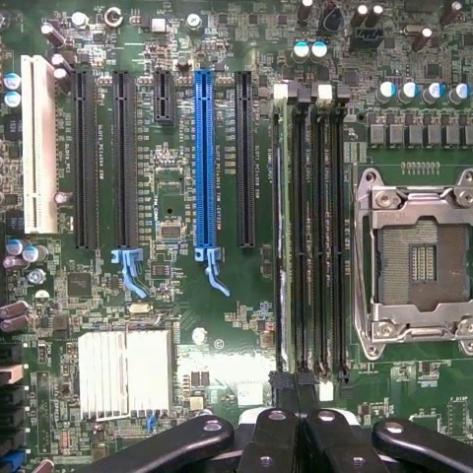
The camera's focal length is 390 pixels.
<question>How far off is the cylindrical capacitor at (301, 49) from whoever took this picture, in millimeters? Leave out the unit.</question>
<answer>200</answer>
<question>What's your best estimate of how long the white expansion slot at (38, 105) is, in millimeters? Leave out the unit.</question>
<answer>86</answer>
